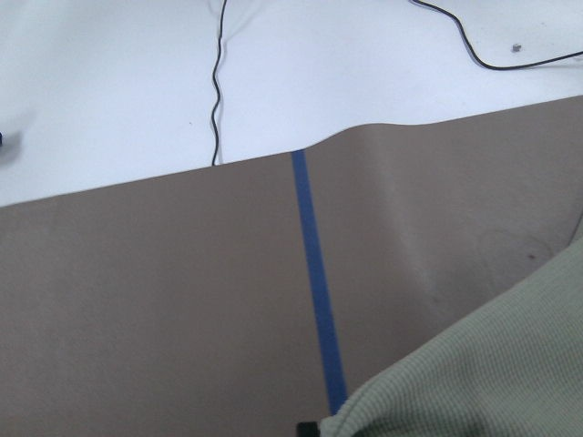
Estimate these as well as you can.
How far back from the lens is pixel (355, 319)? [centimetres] about 23.4cm
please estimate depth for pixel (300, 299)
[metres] about 0.247m
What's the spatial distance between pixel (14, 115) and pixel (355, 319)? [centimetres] about 59.7cm
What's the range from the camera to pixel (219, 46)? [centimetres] about 61.5cm
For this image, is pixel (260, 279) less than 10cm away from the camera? no
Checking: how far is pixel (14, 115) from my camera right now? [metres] about 0.597m
